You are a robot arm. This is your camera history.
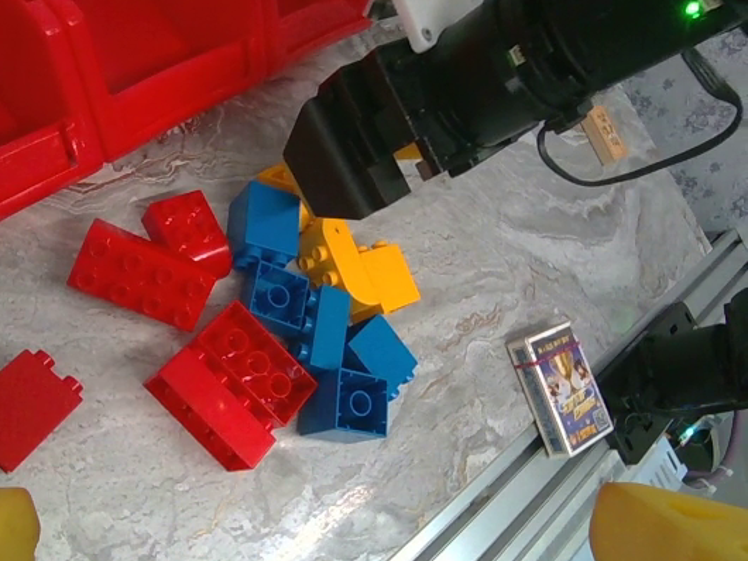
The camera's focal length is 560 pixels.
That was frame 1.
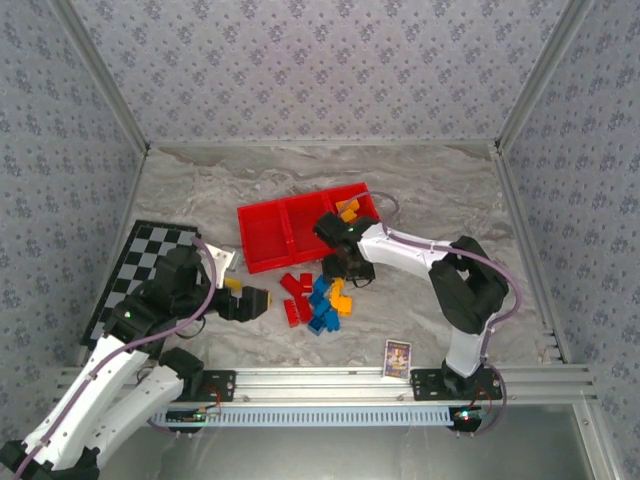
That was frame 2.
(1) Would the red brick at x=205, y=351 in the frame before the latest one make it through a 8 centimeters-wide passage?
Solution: yes
